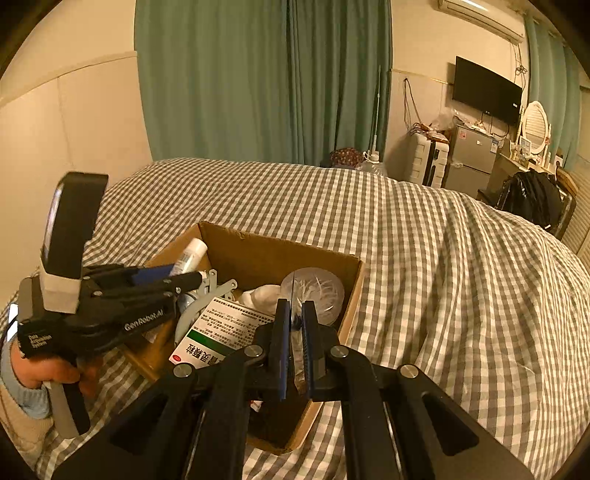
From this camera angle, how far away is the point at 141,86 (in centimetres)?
53.9

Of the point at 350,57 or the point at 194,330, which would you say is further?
the point at 350,57

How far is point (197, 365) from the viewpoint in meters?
0.145

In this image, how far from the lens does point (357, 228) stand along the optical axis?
1.290 feet

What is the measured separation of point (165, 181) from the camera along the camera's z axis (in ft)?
1.756

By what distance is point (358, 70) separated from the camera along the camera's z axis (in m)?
1.531

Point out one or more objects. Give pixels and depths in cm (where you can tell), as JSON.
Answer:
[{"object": "brown cardboard box", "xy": [273, 251], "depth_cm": 25.0}, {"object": "clear round container", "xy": [313, 292]}]

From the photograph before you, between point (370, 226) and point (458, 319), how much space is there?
0.746ft

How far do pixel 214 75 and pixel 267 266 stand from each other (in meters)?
1.180

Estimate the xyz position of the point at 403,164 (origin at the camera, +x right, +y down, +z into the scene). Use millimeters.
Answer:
(1001, -770, 1823)

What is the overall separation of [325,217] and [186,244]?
0.826 ft

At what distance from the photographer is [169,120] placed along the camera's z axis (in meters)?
0.768

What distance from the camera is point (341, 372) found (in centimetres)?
6.9

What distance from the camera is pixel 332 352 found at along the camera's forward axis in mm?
79

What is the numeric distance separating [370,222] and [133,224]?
524 mm

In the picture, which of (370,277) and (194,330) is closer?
(194,330)

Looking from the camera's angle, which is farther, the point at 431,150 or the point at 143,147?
the point at 431,150

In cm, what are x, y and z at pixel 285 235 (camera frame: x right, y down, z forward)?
(-1.6, -2.2, 39.2)
